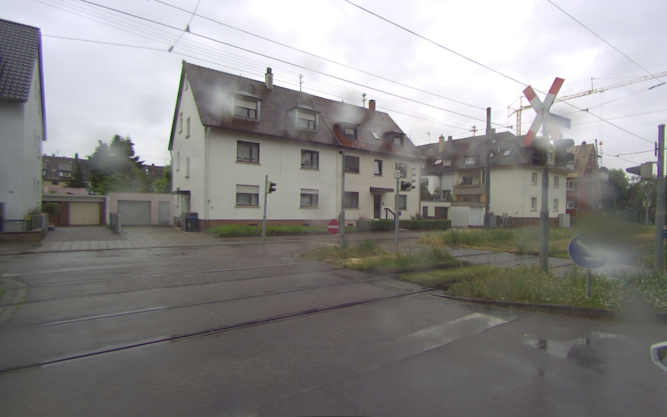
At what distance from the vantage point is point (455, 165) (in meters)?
42.7

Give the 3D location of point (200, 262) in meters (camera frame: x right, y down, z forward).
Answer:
(-3.68, 1.35, 9.30)

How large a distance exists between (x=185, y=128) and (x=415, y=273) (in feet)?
73.2

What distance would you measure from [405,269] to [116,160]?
235 feet

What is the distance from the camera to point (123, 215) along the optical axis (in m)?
26.5

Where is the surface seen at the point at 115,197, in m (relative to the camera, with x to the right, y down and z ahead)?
(-16.83, -1.02, 26.13)

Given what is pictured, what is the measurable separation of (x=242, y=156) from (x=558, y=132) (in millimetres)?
19100

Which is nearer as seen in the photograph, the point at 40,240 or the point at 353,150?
the point at 40,240

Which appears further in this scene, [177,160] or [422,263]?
[177,160]

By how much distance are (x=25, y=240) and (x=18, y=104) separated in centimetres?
675

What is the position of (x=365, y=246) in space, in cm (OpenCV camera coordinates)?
(108, 127, 1268)

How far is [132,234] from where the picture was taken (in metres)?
17.1

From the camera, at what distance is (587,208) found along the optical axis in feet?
176

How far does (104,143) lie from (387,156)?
55964 mm

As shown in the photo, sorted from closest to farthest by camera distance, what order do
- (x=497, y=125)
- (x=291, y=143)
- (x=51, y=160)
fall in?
(x=497, y=125), (x=291, y=143), (x=51, y=160)

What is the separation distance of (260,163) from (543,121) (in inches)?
736

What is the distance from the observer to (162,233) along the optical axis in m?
17.4

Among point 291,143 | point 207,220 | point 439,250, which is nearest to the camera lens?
point 439,250

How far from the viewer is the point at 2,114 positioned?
15648 millimetres

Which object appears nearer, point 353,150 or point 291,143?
point 291,143

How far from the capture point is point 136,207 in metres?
27.0

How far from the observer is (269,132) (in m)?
23.2

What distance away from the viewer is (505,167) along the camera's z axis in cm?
3913
